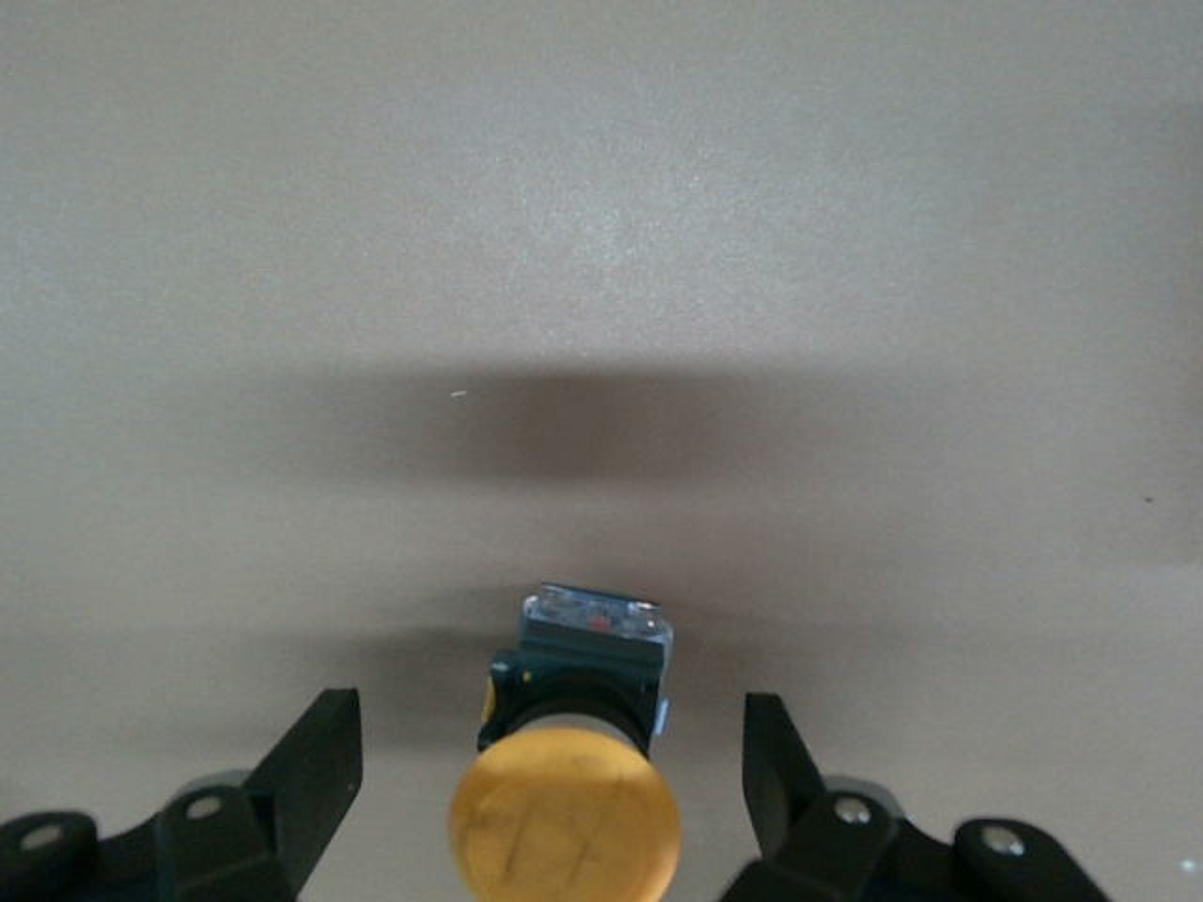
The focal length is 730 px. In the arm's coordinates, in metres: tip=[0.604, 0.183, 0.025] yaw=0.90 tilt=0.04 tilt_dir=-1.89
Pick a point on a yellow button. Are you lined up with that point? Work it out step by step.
Yellow button: at (561, 812)
Where the gripper would land: (558, 718)
Gap right in the picture: about 0.005 m
Gap up in the picture: about 0.010 m (as if seen from straight overhead; perspective puts the point's pixel below the landing spot)
Picture right, in the arm's axes = (cos(yaw), sin(yaw)) = (cos(0.90), sin(0.90)) = (0.622, 0.783)
Picture up, in the arm's axes = (-sin(yaw), cos(yaw)) = (-0.783, 0.622)
Move = gap right * picture right + gap up * picture up = 0.005 * (0.622, 0.783) + 0.010 * (-0.783, 0.622) = (-0.005, 0.010) m
Goal = tip + move = (0.604, 0.183) + (-0.005, 0.010) = (0.599, 0.193) m
Distance to move = sqrt((-0.005)^2 + 0.010^2) = 0.011 m
Lined up (within 0.02 m)? 0.011 < 0.02, so yes
